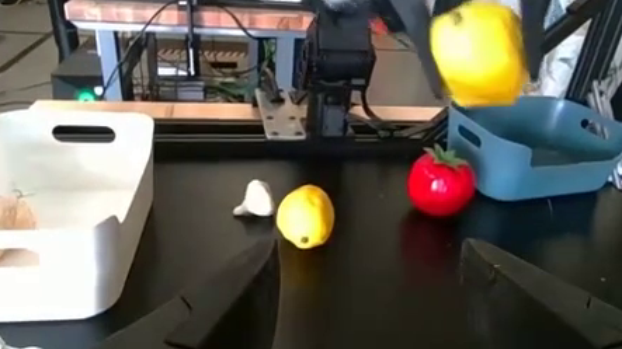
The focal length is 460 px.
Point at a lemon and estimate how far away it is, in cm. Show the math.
Position in the image: (305, 216)
Endpoints: (305, 185), (305, 248)
Size in pixels = 248 - 185 = 63 px
Real size ≈ 5.7 cm
Distance from the camera = focal length · real size / size in pixels = 460 · 5.7 / 63 = 41.6 cm
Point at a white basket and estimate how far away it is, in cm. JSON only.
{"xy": [83, 181], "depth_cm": 45.1}
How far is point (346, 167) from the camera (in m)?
0.559
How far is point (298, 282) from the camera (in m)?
0.375
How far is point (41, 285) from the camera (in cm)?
29.9
